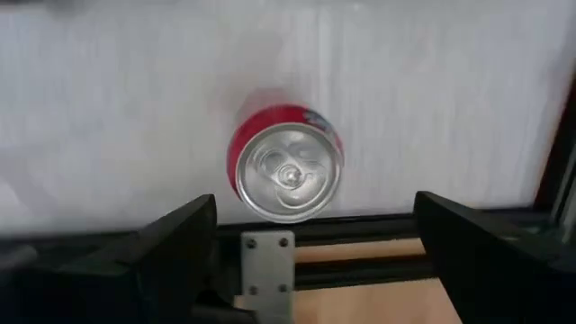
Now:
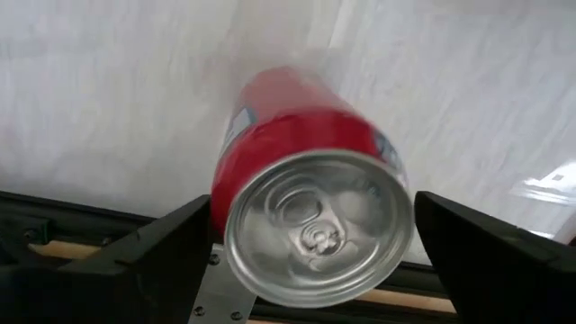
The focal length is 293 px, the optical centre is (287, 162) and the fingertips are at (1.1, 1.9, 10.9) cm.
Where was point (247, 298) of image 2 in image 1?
[287, 270]
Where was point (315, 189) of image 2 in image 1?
[278, 148]
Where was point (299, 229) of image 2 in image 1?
[276, 173]
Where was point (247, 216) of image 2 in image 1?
[247, 174]
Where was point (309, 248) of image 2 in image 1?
[286, 184]
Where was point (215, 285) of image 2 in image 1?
[259, 264]
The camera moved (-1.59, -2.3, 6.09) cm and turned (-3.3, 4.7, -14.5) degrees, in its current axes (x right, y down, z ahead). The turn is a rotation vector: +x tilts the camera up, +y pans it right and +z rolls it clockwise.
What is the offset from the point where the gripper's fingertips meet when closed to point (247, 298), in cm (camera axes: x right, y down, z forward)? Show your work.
Same point in image 1: (287, 270)
Lens distortion: small
With the camera's turn undone = (287, 270) rotated by (3.3, -4.7, 14.5) degrees = (239, 246)
Shift in y = 246 - 298 = -52 px
Pixels from centre = 246 - 162 = 84 px
Depth = (focal length * move down - pixels from centre * move ahead) / shift = (293 * (-2.3) - 84 * 6.09) / (-52) = (-673.9 - 511.56) / (-52) = -1185.46 / (-52) = 22.8 cm
Right of the camera = (x - centre x) * depth / focal length = (247 - 287) * 22.8 / 293 = -3.1 cm
Down from the camera = (y - centre y) * depth / focal length = (298 - 162) * 22.8 / 293 = 10.6 cm
Offset = (right, down, depth) - fingertips = (-3.1, 10.6, 22.8) - (1.1, 1.9, 10.9) = (-4.2, 8.7, 11.9) cm
Between the fingers? no
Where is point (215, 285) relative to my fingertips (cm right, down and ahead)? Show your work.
Same point in image 1: (259, 264)
Lens distortion: small
With the camera's turn undone = (259, 264) rotated by (3.3, -4.7, 14.5) degrees = (213, 234)
Shift in y = 234 - 285 = -51 px
Pixels from centre = 234 - 162 = 72 px
Depth = (focal length * move down - pixels from centre * move ahead) / shift = (293 * (-2.3) - 72 * 6.09) / (-51) = (-673.9 - 438.48) / (-51) = -1112.38 / (-51) = 21.8 cm
Right of the camera = (x - centre x) * depth / focal length = (215 - 287) * 21.8 / 293 = -5.4 cm
Down from the camera = (y - centre y) * depth / focal length = (285 - 162) * 21.8 / 293 = 9.2 cm
Offset = (right, down, depth) - fingertips = (-5.4, 9.2, 21.8) - (1.1, 1.9, 10.9) = (-6.5, 7.3, 10.9) cm
Between the fingers? no
